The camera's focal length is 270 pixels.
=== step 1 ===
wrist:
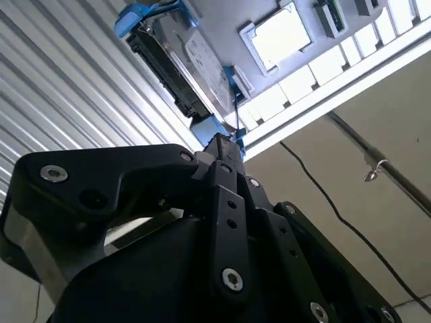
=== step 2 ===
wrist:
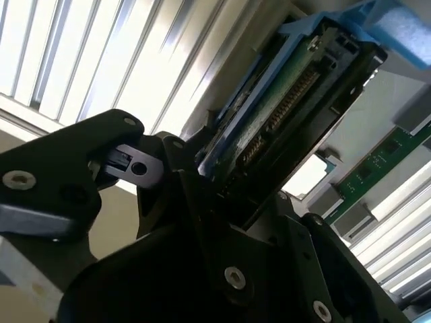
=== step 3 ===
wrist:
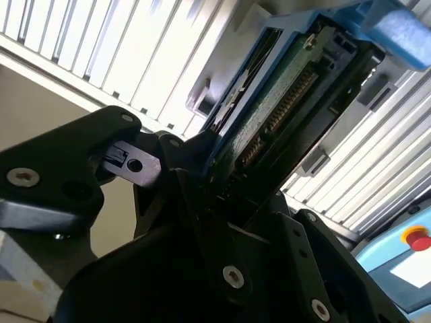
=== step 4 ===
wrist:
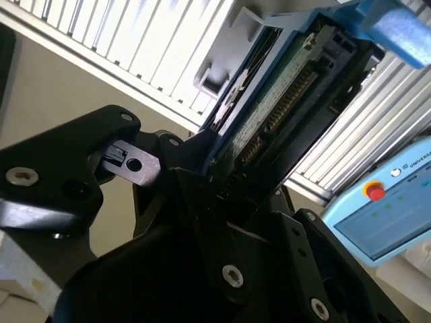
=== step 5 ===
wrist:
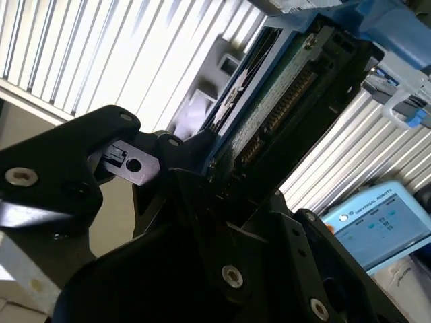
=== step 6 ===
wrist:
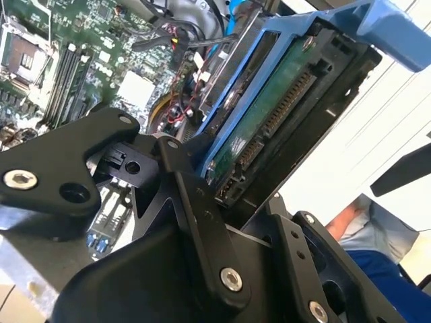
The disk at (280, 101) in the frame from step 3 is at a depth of 96 millimetres.
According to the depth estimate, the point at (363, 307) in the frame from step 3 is 81 millimetres from the camera.
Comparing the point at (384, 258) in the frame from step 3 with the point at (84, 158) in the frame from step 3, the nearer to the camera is the point at (84, 158) in the frame from step 3.
